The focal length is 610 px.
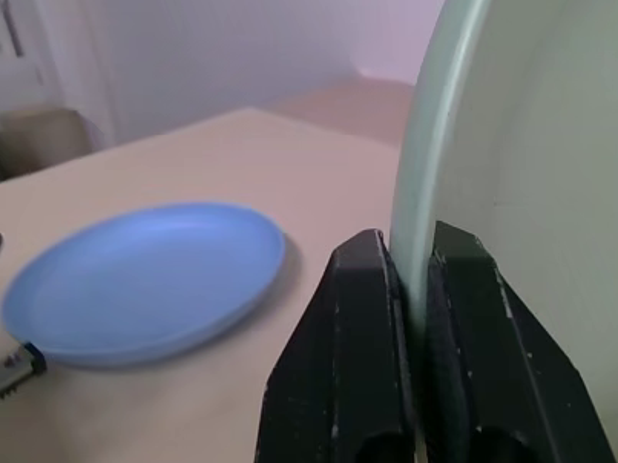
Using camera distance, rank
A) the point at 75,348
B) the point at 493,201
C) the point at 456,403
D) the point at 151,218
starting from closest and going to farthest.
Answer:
the point at 456,403 → the point at 493,201 → the point at 75,348 → the point at 151,218

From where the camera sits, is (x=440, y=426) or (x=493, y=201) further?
(x=493, y=201)

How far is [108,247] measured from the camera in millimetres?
476

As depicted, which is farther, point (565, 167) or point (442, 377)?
point (565, 167)

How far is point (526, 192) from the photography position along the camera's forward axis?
11.4 centimetres

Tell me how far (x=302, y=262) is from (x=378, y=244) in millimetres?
363

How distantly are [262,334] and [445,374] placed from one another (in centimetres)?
31.3

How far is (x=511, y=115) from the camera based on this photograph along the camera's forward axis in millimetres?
109

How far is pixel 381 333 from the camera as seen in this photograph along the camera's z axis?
6.7 cm

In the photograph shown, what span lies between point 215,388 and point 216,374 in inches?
0.40

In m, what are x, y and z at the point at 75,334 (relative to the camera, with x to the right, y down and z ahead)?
(-0.144, 0.064, 0.385)

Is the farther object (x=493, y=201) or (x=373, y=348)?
(x=493, y=201)

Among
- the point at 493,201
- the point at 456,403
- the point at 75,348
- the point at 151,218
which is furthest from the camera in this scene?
the point at 151,218

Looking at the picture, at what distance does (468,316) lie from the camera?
0.224 feet

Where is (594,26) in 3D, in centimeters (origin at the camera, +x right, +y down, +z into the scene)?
(5.6, -4.1, 11.5)

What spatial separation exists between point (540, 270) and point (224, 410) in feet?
0.789

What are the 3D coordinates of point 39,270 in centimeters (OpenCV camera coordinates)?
(-19.1, 2.7, 44.0)

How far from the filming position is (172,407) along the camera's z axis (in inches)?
13.14

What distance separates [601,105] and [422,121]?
0.065m

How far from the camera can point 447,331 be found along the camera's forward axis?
69 mm

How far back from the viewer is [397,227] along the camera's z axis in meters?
0.079

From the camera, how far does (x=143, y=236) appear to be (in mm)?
484

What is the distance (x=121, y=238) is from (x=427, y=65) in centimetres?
43.6
